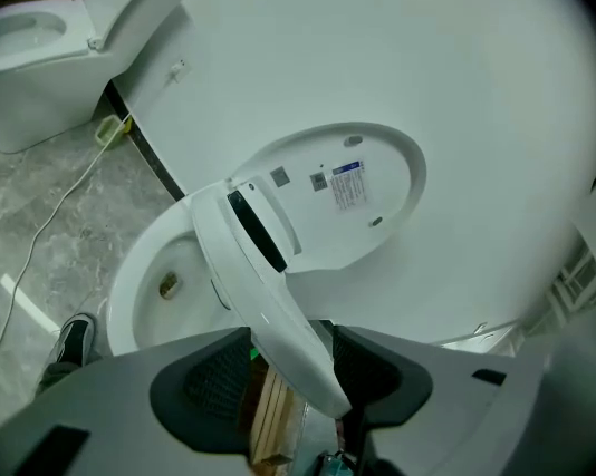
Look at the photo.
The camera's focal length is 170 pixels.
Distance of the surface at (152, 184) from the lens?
Maybe 677 mm.
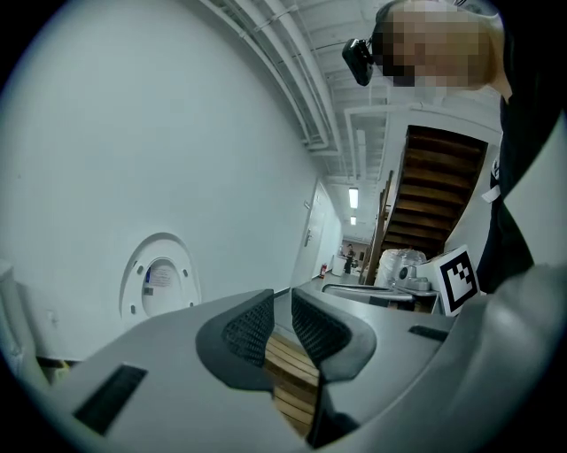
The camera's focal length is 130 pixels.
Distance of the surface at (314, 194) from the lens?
Maybe 2264 mm.
